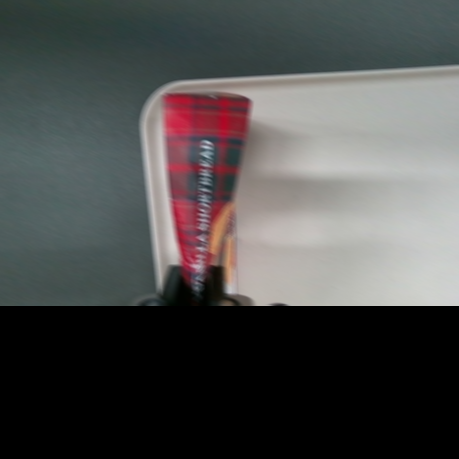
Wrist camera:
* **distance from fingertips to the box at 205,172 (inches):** 2.7
